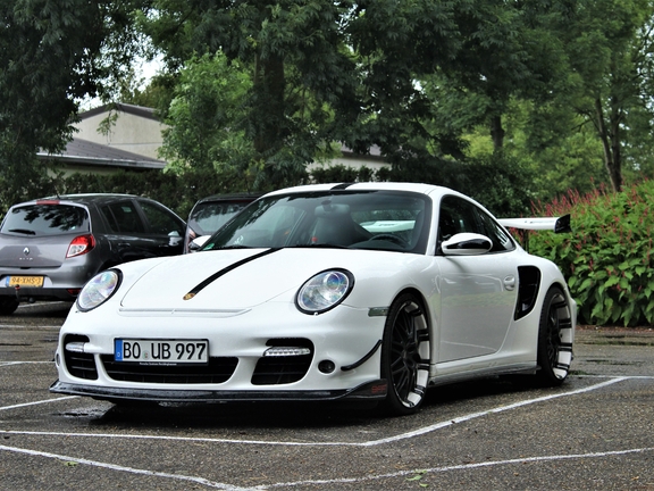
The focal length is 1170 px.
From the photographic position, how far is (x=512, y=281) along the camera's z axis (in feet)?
26.5

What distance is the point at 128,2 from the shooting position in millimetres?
23766

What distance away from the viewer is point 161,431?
6.30 meters

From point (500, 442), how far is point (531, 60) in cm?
1766

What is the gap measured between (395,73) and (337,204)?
1415cm

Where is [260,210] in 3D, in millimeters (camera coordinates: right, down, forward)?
(-457, -238, 8069)

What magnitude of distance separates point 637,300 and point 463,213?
23.3 ft

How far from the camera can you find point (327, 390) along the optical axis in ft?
20.5

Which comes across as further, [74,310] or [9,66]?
[9,66]

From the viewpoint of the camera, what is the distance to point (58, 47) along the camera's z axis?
21.4 metres

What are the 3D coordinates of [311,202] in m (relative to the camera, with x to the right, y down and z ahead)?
(-0.10, -0.28, 7.83)

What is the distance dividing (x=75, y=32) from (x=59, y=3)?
150 centimetres

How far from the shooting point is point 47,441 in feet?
19.3

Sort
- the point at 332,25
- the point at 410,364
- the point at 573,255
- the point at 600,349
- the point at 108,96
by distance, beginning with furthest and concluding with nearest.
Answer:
the point at 108,96, the point at 332,25, the point at 573,255, the point at 600,349, the point at 410,364

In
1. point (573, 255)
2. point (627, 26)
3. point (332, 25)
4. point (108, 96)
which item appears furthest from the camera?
point (627, 26)

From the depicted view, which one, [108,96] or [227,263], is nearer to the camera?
[227,263]

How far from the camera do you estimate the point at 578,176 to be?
6371 cm

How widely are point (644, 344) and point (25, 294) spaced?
787 cm

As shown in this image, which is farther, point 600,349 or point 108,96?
point 108,96

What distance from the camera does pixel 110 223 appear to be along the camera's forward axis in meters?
15.8

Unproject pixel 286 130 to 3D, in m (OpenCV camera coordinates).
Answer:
(-0.77, -2.20, 22.39)

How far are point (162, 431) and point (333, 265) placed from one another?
1312 millimetres

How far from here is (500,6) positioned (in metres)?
21.8
